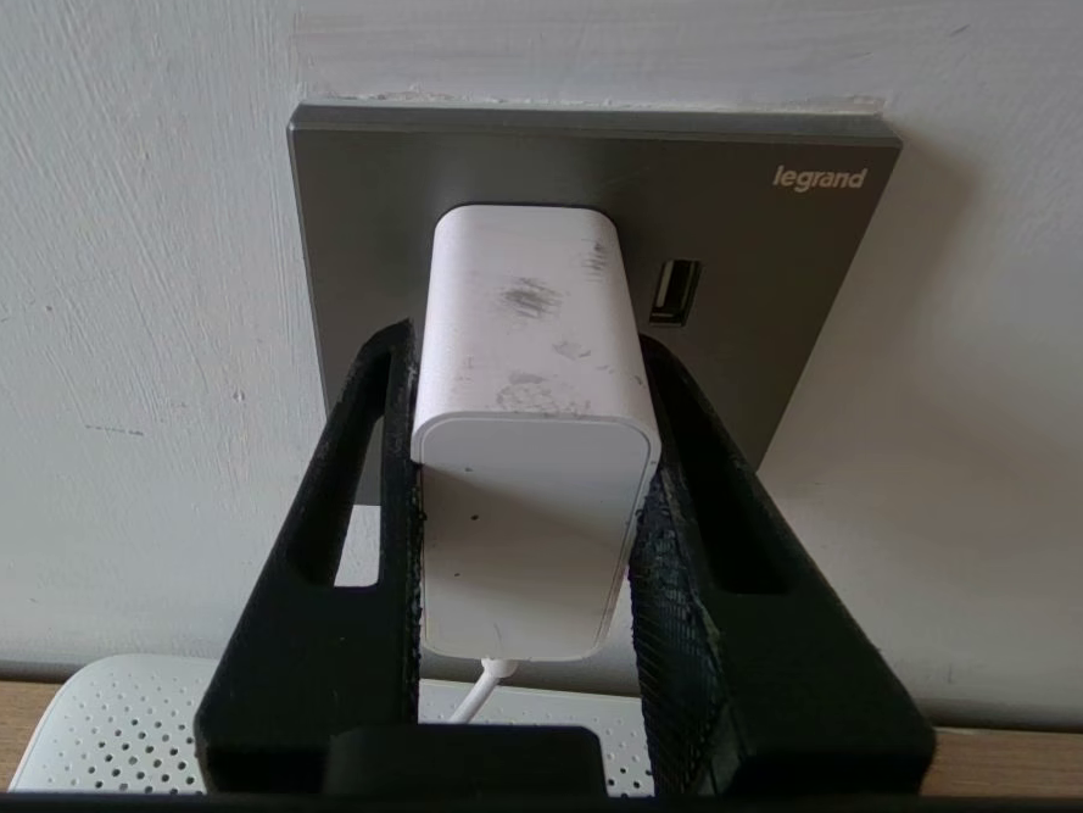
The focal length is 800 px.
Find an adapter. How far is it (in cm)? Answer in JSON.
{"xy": [534, 423], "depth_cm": 9.2}
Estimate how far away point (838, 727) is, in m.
0.068
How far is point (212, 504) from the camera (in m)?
0.187
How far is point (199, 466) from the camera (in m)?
0.178
